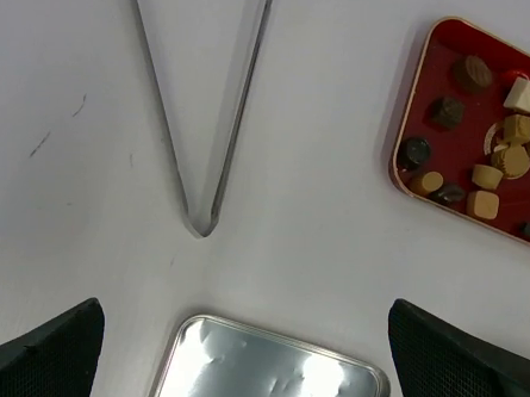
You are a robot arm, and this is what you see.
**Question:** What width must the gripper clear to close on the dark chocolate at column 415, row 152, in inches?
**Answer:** 1.1 inches.

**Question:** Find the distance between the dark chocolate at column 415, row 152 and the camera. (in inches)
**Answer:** 15.5 inches.

